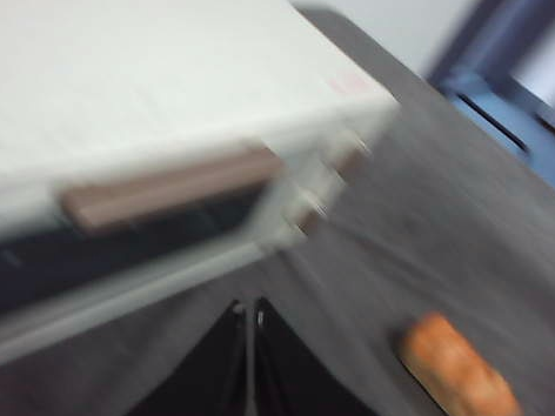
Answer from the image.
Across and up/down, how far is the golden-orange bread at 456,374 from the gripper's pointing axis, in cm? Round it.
right by 18 and down by 24
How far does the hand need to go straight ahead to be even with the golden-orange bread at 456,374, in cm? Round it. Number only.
27
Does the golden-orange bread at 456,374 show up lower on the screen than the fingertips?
yes
